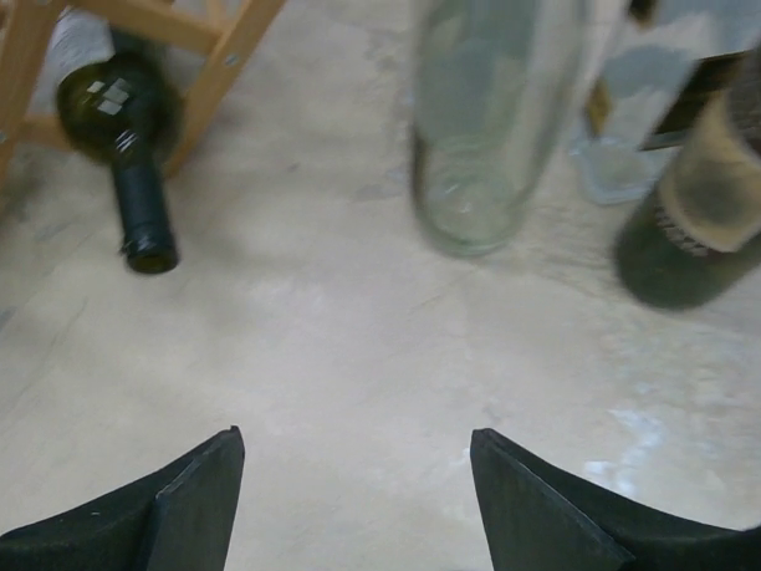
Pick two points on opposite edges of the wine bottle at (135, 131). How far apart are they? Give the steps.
Actual size ~ 6.0 cm
Edge pixels: (85, 154), (178, 113)
Apparent size = sqrt((178 - 85)**2 + (154 - 113)**2) = 102 px
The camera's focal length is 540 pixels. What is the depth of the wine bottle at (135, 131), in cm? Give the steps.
Depth = focal length * actual size / apparent size = 540 * 6.0 / 102 = 31.8 cm
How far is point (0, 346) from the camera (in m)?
0.370
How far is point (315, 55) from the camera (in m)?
0.449
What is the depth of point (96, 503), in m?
0.090
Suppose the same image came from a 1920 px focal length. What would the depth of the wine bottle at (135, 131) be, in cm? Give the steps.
Depth = focal length * actual size / apparent size = 1920 * 6.0 / 102 = 112.9 cm
